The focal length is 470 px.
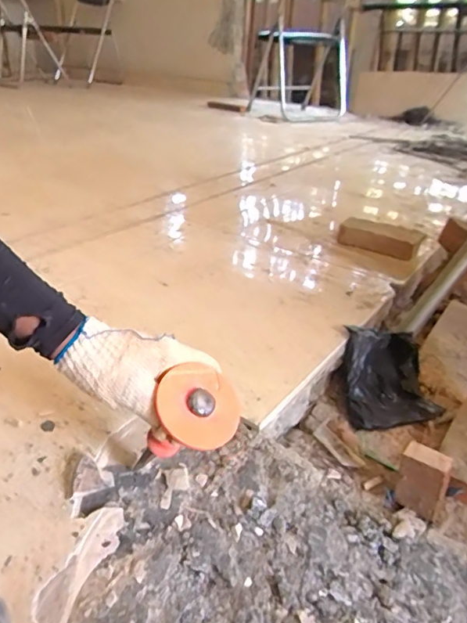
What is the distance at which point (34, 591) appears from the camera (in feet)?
1.344

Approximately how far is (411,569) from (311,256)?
686 millimetres

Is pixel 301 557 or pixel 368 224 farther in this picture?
pixel 368 224

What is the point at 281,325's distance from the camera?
0.794 meters

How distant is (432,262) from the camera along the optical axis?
3.533 feet

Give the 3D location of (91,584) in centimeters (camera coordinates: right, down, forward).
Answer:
(-12.3, 23.7, 42.3)

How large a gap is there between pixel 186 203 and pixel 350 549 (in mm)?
1081

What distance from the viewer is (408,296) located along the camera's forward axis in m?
1.006

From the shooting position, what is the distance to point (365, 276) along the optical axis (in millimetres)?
953

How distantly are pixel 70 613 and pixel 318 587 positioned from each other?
0.694ft

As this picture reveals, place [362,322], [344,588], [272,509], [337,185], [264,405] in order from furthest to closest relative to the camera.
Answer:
[337,185], [362,322], [264,405], [272,509], [344,588]

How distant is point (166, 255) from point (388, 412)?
570 mm

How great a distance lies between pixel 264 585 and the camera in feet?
1.419

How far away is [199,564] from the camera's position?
1.464 feet

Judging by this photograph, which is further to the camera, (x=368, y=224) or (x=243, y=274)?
(x=368, y=224)

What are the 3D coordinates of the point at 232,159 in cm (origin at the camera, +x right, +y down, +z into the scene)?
(-0.4, -70.9, 218.4)

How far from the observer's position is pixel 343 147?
204.3cm

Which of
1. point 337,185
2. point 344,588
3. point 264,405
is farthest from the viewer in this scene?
point 337,185

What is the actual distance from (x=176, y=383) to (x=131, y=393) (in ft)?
0.129

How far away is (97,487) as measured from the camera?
0.498 m

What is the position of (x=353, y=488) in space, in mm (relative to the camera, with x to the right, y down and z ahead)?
(153, 224, 610)

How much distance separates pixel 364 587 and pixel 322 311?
0.463m

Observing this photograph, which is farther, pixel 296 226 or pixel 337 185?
pixel 337 185
